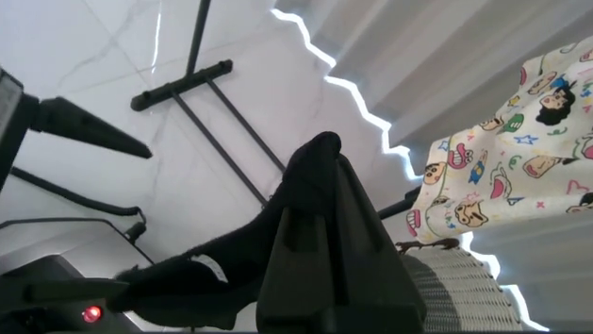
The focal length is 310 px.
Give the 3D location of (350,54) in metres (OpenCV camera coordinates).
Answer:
(0.221, -0.466, 1.261)

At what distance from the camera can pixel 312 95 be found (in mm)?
1295

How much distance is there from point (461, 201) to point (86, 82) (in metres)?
1.053

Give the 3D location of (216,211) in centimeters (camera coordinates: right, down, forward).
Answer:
(-24.8, 13.7, 94.4)

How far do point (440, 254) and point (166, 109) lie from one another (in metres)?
0.912

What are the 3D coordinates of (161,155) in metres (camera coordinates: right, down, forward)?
(-0.415, -0.037, 0.937)

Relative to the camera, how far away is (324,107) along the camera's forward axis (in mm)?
1299

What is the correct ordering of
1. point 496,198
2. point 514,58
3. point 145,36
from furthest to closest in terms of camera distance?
point 145,36 > point 514,58 > point 496,198

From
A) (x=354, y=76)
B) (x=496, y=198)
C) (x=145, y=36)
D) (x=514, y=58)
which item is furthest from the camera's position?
(x=354, y=76)

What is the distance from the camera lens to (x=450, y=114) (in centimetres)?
109.0

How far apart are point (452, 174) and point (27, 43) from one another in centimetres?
120.2

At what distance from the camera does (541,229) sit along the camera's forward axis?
110.1 cm

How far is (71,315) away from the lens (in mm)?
516

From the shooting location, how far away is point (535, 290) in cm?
122.5

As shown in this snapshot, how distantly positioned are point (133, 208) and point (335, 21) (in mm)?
1018

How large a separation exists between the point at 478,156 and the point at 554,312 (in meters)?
1.147

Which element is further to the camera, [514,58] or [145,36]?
[145,36]

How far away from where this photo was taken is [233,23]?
1.266 m

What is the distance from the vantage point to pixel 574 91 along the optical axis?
16.60 inches

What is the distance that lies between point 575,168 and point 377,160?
3.167 feet

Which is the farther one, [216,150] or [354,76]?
[354,76]

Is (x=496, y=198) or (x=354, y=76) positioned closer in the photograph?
(x=496, y=198)

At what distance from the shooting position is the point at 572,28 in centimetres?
77.5
